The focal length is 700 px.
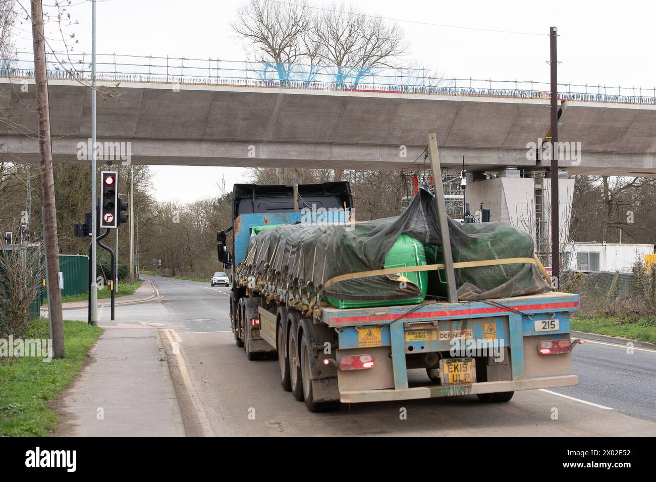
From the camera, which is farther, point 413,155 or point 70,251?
point 70,251

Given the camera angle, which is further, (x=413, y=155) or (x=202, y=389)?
(x=413, y=155)

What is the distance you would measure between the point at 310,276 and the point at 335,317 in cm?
116

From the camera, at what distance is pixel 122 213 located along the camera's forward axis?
19250 millimetres

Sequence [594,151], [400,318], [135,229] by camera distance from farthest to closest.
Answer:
[135,229] → [594,151] → [400,318]

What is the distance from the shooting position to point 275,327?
11102mm

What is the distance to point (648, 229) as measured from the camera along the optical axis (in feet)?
182

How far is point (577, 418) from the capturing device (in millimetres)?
8352

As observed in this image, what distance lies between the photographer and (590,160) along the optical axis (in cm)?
3700

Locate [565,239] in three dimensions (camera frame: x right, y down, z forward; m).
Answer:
(9.65, -0.05, 28.48)

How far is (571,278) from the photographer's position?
961 inches

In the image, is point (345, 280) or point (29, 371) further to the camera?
point (29, 371)

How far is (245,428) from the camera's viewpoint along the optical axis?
8.05 metres

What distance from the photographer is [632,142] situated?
120ft

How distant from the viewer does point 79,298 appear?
4003 centimetres

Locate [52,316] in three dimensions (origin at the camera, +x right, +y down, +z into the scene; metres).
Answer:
(-4.95, 1.36, 12.62)

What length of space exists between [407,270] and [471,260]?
2.76 feet

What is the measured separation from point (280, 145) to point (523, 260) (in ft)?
84.8

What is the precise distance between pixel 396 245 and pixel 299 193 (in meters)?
9.52

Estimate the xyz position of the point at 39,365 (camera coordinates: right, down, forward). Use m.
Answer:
(-4.80, 2.07, 11.67)

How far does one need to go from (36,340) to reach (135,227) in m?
53.4

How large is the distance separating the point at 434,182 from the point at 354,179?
45.9 m

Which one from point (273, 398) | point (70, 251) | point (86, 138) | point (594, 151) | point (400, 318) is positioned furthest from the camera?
point (70, 251)
